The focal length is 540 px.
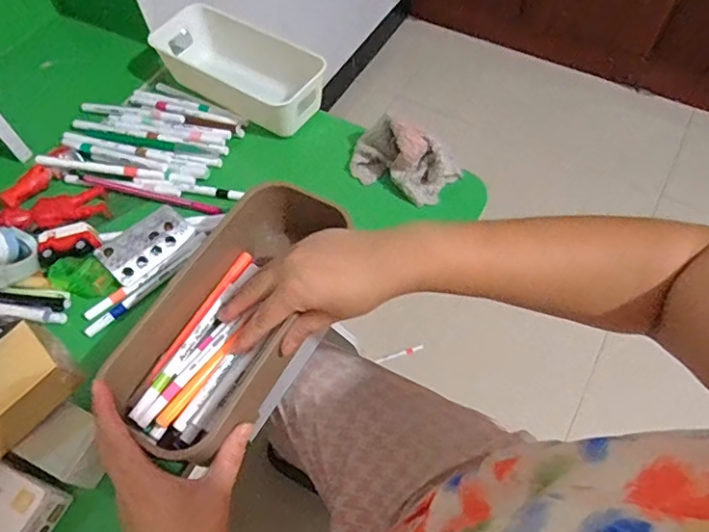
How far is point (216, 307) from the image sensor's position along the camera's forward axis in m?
0.463

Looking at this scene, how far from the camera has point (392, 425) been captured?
0.587 meters

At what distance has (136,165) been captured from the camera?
58.5 cm

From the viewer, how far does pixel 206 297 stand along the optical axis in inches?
20.24

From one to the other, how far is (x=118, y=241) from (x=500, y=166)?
1.417 m

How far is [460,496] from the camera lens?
0.412m

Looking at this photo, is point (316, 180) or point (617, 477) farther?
point (316, 180)

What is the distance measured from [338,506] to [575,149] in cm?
140.7

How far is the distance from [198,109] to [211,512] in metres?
0.434

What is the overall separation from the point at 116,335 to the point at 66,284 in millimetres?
74

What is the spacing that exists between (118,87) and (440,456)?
636 millimetres

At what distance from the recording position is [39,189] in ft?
1.913

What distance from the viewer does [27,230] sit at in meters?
0.533

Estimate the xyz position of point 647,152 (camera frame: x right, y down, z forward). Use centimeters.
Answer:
(83.6, -32.3, 152.9)

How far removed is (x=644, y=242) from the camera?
397 millimetres

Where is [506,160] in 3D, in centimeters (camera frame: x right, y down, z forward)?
(48.2, -33.5, 170.4)

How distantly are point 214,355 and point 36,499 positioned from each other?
16.4cm

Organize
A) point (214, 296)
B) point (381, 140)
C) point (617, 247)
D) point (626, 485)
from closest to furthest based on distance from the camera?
point (626, 485), point (617, 247), point (214, 296), point (381, 140)

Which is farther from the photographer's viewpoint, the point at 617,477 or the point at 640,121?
the point at 640,121

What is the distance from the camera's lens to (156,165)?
586mm

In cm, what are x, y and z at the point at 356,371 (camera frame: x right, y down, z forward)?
(0.3, 12.6, 64.0)

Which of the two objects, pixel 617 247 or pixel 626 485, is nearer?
pixel 626 485

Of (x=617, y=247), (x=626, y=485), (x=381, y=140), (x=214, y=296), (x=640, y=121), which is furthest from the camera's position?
(x=640, y=121)
